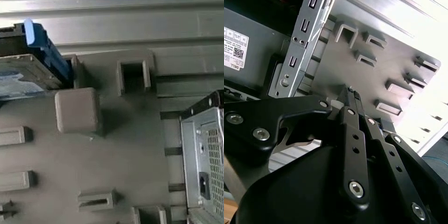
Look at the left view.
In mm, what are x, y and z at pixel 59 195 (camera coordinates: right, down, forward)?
(-56, 89, 372)

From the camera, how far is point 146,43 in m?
0.389

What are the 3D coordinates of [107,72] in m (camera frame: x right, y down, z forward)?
(-0.005, -0.042, 0.382)

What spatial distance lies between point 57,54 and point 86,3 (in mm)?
128

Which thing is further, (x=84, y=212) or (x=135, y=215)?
(x=84, y=212)

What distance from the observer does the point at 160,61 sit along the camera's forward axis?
1.268 ft

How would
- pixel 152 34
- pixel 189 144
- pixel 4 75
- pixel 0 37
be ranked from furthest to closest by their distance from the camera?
1. pixel 152 34
2. pixel 189 144
3. pixel 4 75
4. pixel 0 37

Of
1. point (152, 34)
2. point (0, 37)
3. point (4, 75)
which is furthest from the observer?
point (152, 34)

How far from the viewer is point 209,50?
0.384 metres

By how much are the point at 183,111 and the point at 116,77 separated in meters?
0.084

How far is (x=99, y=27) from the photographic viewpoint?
39.4cm

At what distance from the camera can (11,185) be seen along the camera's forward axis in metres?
0.365

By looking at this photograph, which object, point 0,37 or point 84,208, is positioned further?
point 84,208

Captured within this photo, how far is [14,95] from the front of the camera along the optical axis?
359 millimetres

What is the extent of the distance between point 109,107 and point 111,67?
4.3cm

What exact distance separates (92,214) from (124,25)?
210mm

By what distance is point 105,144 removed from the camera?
37.5cm

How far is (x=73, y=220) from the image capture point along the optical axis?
1.211 ft

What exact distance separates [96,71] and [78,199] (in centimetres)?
13.6

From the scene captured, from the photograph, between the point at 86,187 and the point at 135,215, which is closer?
the point at 135,215

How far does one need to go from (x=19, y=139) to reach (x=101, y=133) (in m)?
0.085

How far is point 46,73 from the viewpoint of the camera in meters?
0.286

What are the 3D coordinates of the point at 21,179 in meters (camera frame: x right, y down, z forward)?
(-0.093, 0.070, 0.366)
